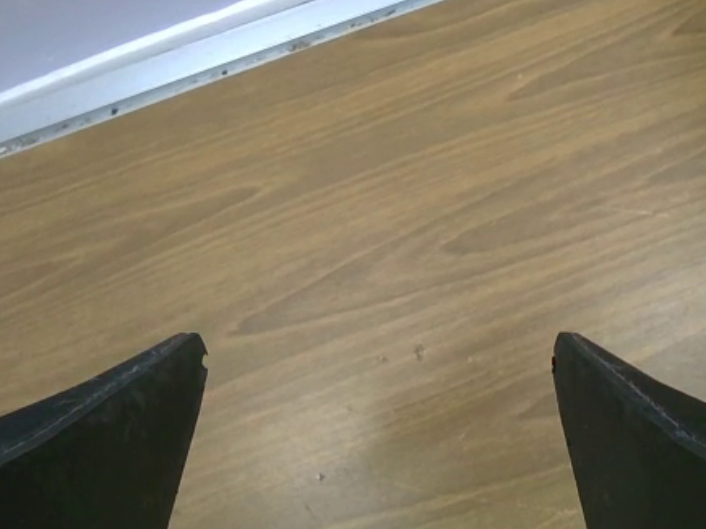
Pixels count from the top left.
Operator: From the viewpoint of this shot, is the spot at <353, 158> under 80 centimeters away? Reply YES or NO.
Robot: YES
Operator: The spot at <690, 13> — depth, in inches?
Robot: 13.3
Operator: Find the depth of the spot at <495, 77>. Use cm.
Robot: 34.9
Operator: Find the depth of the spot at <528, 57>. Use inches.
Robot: 13.7
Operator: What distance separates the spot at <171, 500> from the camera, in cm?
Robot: 13.4
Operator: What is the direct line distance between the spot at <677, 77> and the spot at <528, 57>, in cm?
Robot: 8.1
